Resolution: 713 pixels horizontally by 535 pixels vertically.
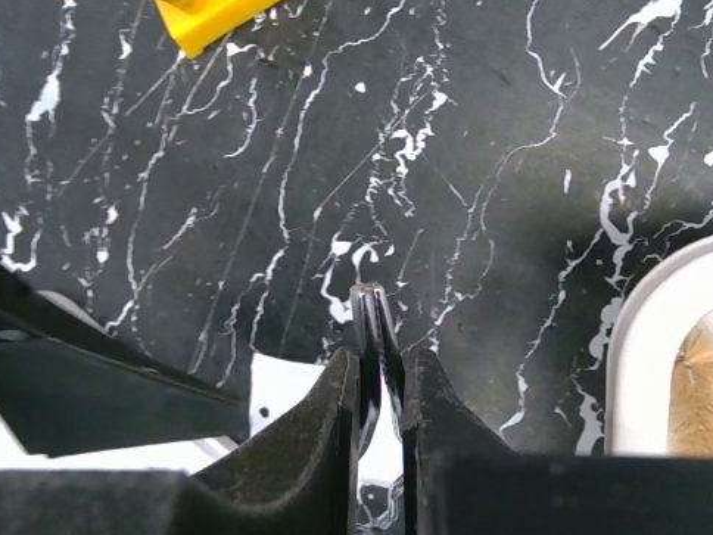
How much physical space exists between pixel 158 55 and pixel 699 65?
248 mm

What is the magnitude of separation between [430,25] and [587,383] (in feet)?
0.570

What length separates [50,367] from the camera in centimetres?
20.9

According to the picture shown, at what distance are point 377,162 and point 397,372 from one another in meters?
0.182

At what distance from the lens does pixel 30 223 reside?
35.9 centimetres

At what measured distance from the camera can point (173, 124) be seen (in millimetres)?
326

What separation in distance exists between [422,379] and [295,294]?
8.09 inches

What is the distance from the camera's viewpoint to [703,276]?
0.128 meters

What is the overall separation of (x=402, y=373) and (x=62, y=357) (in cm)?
12.9

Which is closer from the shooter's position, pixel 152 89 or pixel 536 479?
pixel 536 479

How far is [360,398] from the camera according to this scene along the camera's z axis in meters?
0.107

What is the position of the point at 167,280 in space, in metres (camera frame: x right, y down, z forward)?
(-0.096, 0.007, 0.337)

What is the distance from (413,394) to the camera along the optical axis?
0.355 feet

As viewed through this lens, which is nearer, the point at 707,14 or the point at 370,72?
the point at 707,14

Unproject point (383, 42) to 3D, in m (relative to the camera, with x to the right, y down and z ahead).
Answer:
(0.013, -0.101, 0.290)

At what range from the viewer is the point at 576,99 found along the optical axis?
0.875ft

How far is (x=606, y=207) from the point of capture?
10.52 inches

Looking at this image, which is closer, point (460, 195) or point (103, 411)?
point (103, 411)

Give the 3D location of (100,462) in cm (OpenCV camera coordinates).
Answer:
(-13.3, 10.2, 34.4)

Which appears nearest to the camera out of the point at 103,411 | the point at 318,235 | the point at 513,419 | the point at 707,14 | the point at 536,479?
the point at 536,479

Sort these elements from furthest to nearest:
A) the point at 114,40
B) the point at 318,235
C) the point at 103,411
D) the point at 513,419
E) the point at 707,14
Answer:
the point at 114,40, the point at 318,235, the point at 513,419, the point at 707,14, the point at 103,411

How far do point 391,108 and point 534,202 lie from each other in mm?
77

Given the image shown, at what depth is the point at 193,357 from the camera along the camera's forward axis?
0.337m
